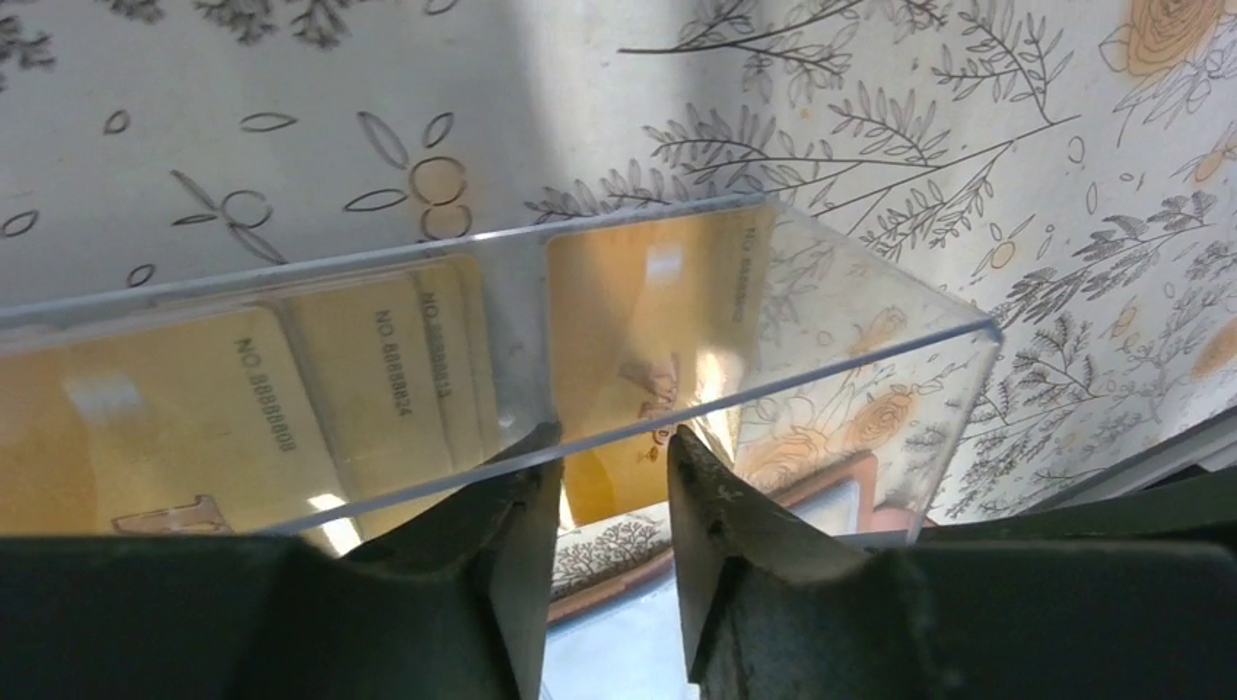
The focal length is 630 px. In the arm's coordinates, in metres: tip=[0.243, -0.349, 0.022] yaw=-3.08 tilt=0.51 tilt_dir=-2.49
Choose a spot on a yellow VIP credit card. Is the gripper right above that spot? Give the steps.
Yellow VIP credit card: at (161, 438)
Where the gripper would land: (609, 431)
Gap right in the image: about -0.085 m
Gap up in the image: about 0.025 m
Image right, in the arm's axes = (cos(yaw), sin(yaw)) = (cos(-3.08), sin(-3.08)) = (-0.998, -0.062)
Image up, in the arm's axes = (-sin(yaw), cos(yaw)) = (0.062, -0.998)
Move = gap right * image right + gap up * image up = -0.085 * (-0.998, -0.062) + 0.025 * (0.062, -0.998) = (0.086, -0.020) m
New position = tip + move = (0.243, -0.349) + (0.086, -0.020) = (0.329, -0.369) m
Distance to move = sqrt(0.086^2 + (-0.020)^2) = 0.088 m
Lined up (within 0.02 m)? 0.088 >= 0.02, so no
